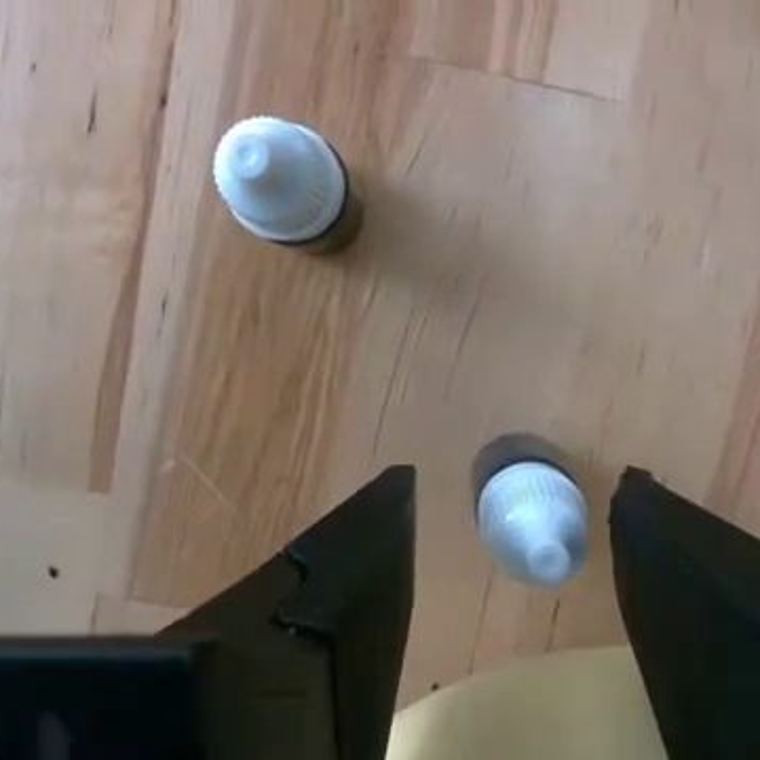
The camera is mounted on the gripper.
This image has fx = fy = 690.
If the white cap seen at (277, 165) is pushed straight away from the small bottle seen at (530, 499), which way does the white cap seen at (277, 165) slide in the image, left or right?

Left.

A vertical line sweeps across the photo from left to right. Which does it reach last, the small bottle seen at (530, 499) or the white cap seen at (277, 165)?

The small bottle.

